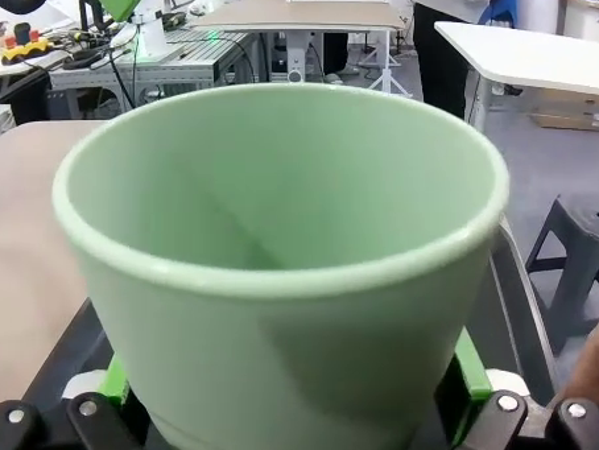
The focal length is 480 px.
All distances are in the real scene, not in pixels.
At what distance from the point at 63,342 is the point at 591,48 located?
138.9 centimetres

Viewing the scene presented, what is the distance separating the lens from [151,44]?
141.1cm

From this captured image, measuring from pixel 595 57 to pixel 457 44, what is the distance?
0.389 m

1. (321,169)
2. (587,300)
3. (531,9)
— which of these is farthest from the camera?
(531,9)

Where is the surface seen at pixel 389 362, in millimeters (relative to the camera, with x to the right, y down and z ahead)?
(13, 21, 69)

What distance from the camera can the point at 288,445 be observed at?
7.9 cm

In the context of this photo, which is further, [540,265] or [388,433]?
[540,265]

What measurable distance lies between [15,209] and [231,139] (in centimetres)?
36.4

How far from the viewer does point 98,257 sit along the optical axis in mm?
63

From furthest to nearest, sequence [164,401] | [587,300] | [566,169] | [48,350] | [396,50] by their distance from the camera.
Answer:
[396,50] > [566,169] > [587,300] > [48,350] > [164,401]

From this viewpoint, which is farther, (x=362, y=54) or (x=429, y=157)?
(x=362, y=54)

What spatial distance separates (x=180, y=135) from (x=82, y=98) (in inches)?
67.69

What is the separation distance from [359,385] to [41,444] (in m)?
0.072

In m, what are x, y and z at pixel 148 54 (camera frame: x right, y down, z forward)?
(-0.488, -0.544, 1.421)

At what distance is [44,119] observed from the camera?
2054 mm

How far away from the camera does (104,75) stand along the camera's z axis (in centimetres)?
137.4

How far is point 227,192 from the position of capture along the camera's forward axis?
130 millimetres

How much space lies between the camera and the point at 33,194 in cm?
41.4

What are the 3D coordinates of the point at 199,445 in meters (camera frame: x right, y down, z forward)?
(-0.020, 0.044, 0.087)

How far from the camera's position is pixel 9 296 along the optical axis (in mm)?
294

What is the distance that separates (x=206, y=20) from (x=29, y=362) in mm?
1255

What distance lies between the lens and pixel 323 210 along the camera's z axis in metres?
0.137

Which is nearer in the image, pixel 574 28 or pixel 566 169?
pixel 566 169
